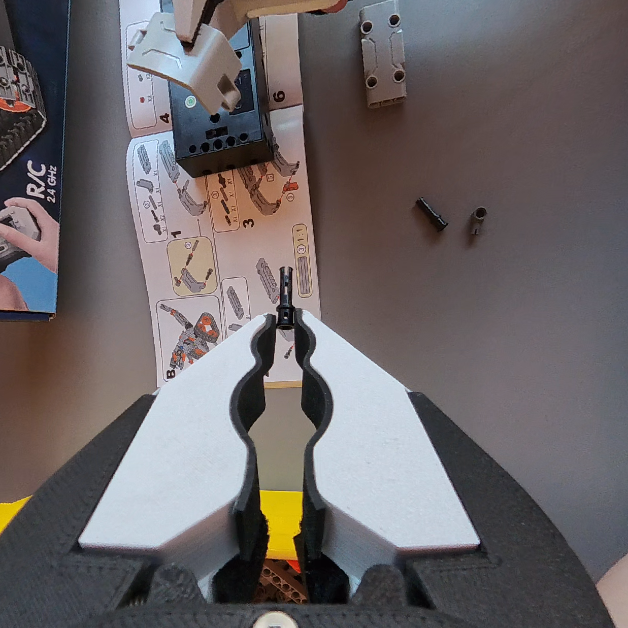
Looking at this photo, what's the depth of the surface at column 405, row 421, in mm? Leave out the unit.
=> 87
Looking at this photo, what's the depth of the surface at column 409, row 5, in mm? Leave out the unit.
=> 272
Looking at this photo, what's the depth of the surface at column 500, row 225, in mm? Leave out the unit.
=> 262
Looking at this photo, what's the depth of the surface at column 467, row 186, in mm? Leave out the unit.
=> 265
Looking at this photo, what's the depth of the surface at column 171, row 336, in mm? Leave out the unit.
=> 291
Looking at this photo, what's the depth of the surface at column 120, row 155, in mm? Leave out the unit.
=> 299
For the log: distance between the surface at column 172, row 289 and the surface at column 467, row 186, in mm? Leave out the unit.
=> 205
